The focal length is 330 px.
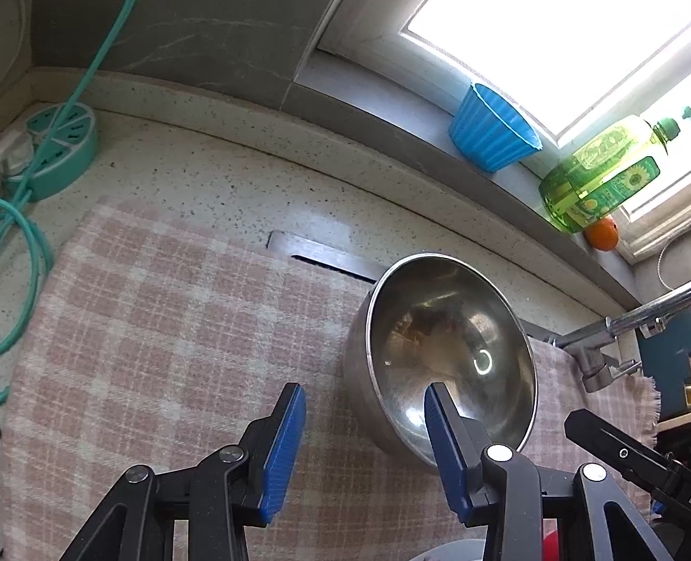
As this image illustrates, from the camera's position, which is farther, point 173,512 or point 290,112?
point 290,112

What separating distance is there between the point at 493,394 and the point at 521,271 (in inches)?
11.75

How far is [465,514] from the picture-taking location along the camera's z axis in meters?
0.059

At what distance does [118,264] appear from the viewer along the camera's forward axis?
184 millimetres

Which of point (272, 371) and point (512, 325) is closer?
point (272, 371)

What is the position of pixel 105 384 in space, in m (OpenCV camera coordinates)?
(-0.143, 0.057, 0.149)

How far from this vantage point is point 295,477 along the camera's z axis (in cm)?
17.3

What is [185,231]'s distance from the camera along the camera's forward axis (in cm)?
21.8

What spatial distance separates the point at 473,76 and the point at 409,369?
0.374m

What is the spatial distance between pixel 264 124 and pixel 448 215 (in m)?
0.234

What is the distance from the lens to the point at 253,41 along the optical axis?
0.231 m

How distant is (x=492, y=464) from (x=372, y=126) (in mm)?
313

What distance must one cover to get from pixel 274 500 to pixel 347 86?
350mm

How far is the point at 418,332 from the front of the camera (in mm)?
212

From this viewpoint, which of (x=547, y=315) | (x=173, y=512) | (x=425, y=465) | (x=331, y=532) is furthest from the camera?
(x=547, y=315)

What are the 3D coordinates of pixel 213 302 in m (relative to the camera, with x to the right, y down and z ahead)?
(-0.087, 0.014, 0.204)

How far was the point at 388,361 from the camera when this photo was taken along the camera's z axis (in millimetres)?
195

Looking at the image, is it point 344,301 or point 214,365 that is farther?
point 344,301

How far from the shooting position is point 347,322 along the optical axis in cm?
24.1

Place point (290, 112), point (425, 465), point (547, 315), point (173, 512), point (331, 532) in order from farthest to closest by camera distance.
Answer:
point (547, 315) → point (290, 112) → point (331, 532) → point (425, 465) → point (173, 512)

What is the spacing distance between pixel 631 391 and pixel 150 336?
0.738 metres

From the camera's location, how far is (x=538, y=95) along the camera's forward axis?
361 millimetres

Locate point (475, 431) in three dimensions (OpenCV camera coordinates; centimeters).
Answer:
(3.8, 4.3, 8.3)
